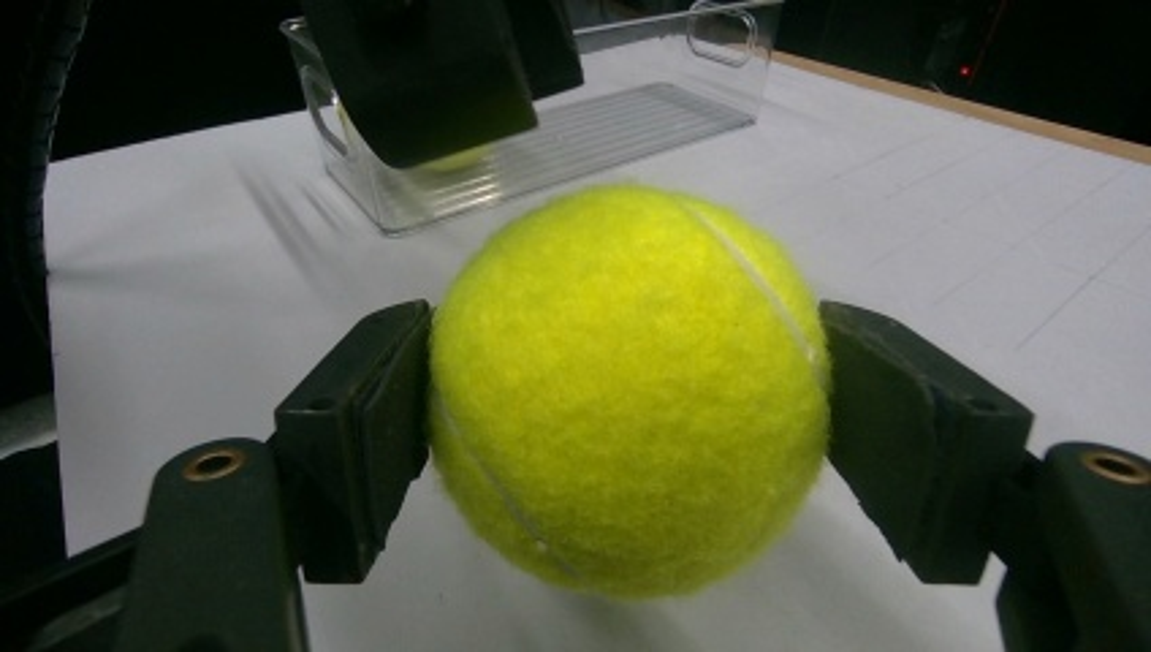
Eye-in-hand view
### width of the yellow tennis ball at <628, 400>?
5 cm

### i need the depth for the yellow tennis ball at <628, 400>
6 cm

